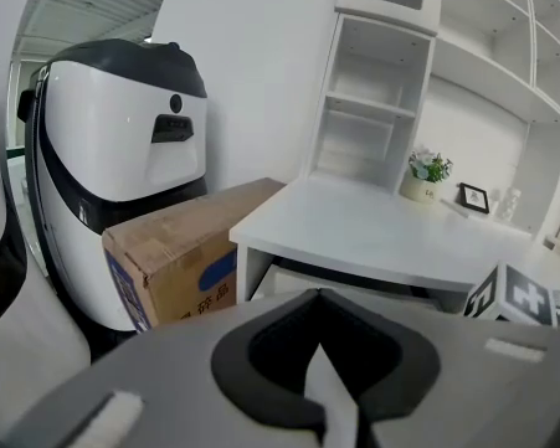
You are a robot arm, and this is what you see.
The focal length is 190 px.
Operator: Between point (224,184) and point (283,124), which is at greater depth?
A: point (224,184)
B: point (283,124)
Robot: A
Operator: Please tell me the depth of point (193,313) as seen from the camera.
A: 14.5 cm
B: 36.7 cm
C: 9.1 cm
D: 23.1 cm
Robot: B
Operator: What's the camera's distance to point (421,253)?
A: 22.5 cm
B: 38.6 cm
Robot: A
Operator: Distance of point (436,114) from the lens?
A: 49.6 cm
B: 11.4 cm
C: 23.8 cm
D: 103.5 cm
Robot: A
Operator: What's the distance from my viewpoint to point (311,242)?
A: 5.8 cm
B: 22.9 cm
C: 11.5 cm
D: 45.5 cm
Robot: B
Operator: Depth reading at point (460,171)?
A: 78.6 cm
B: 54.3 cm
Robot: B
